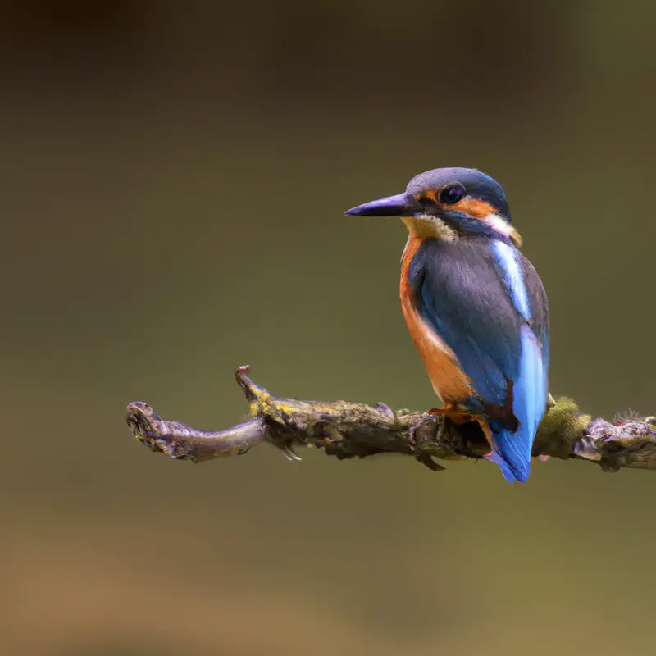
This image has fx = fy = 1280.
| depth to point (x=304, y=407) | 560 mm. |
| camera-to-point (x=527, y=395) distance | 496 mm. |
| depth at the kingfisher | 494 mm. |
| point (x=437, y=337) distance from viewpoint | 501 mm. |
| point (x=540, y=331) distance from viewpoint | 511 mm. |
